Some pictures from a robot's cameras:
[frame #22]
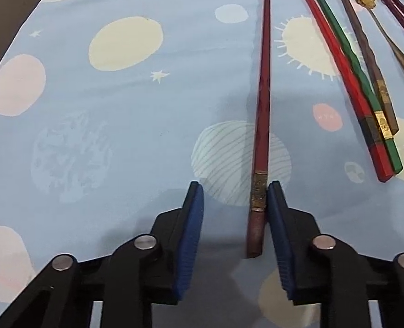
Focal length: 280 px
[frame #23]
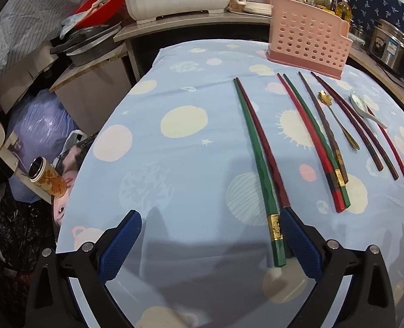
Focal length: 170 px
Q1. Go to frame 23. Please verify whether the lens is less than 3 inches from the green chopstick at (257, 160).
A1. No

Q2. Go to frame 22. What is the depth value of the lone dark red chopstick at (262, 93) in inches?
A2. 6.1 inches

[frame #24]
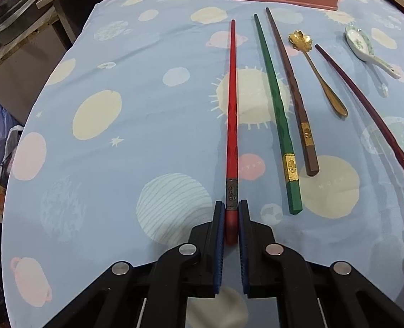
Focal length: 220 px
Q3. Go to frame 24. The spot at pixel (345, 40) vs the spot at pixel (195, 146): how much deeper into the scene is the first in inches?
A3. 1.7 inches

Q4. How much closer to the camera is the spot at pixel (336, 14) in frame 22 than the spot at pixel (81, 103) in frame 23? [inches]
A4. 14.2 inches

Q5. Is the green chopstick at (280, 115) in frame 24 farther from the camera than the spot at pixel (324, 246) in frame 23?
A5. Yes

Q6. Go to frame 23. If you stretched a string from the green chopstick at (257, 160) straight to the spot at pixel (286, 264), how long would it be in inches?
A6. 3.6 inches

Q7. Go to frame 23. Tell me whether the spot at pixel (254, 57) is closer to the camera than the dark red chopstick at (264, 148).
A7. No

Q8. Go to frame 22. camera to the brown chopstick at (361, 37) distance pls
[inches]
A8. 6.8 inches

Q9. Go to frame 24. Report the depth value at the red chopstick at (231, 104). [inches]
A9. 6.5 inches

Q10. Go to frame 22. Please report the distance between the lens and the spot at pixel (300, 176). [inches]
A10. 5.3 inches

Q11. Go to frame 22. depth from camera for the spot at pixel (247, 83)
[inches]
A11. 6.3 inches

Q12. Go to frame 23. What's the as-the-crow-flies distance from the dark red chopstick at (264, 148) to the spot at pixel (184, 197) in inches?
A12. 3.4 inches

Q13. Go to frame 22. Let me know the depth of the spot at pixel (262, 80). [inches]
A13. 6.2 inches

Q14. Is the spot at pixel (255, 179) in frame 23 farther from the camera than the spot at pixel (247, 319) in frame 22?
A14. Yes

